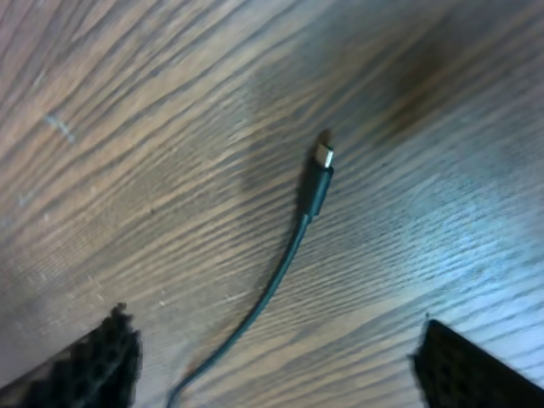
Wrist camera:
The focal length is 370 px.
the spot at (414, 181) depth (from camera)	5 inches
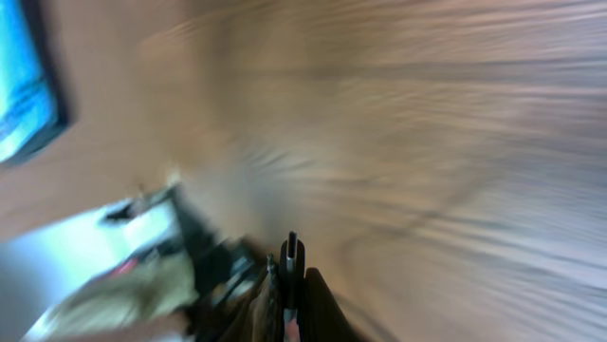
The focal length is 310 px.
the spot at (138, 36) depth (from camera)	25 inches
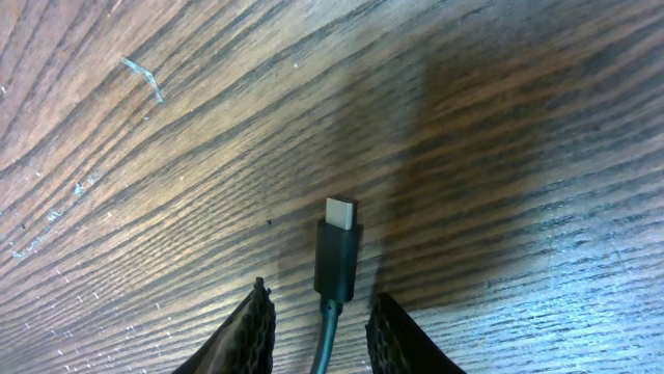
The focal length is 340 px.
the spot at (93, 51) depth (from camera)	4 inches
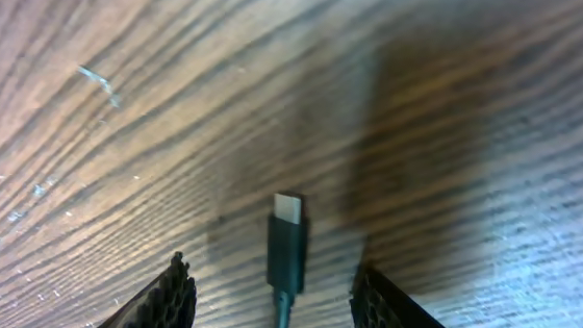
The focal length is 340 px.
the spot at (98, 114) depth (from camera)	4 inches
